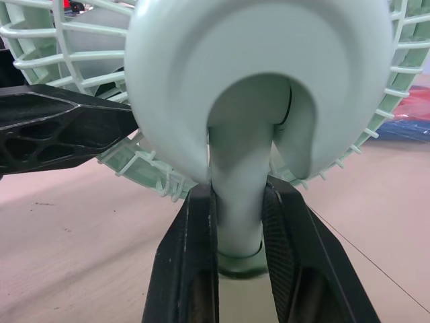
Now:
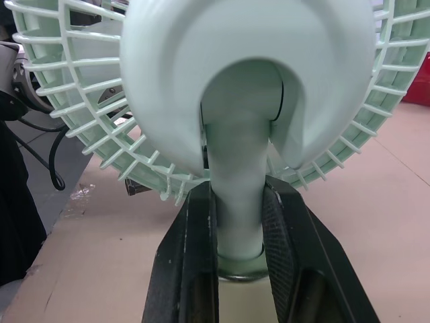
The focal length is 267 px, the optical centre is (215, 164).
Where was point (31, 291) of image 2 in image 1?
out of view
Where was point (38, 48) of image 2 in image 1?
moved
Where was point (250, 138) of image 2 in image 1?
moved
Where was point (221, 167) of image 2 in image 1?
moved
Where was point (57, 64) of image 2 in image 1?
moved
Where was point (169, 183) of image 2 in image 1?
moved
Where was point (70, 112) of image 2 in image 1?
moved
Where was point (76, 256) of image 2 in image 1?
out of view
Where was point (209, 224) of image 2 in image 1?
on the gripper
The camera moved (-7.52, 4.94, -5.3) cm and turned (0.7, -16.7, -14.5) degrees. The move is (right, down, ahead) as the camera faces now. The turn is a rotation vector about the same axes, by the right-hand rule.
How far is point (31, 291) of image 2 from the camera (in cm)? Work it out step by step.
Same point in image 1: out of view, so can't triangulate
Depth ≈ 19.5 cm
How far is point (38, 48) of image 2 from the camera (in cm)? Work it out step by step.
Same point in image 1: it moved, so can't triangulate
Depth ≈ 7.9 cm
